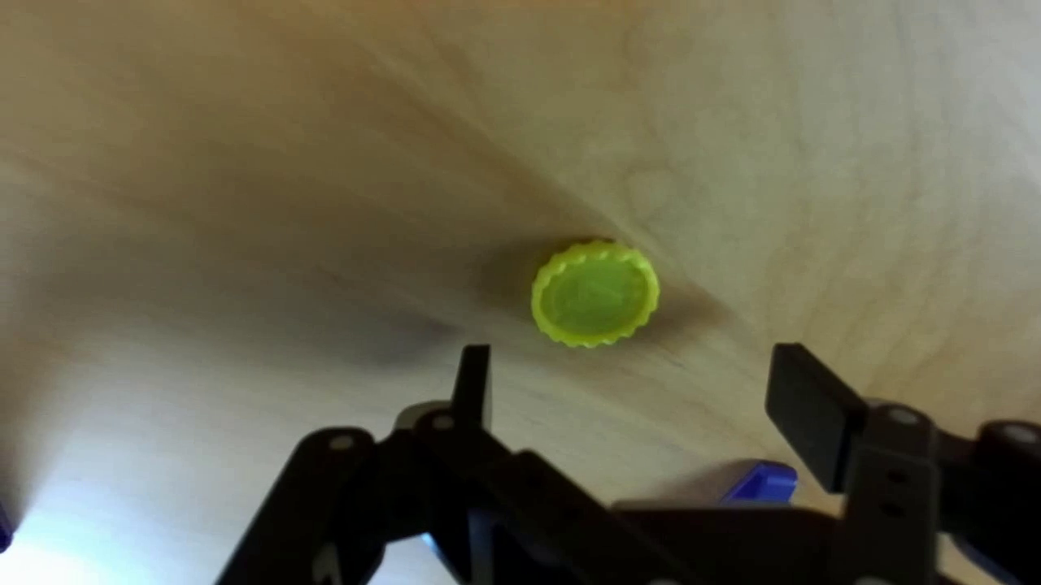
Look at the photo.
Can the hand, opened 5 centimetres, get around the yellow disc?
Yes.
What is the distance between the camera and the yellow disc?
15.0 centimetres.
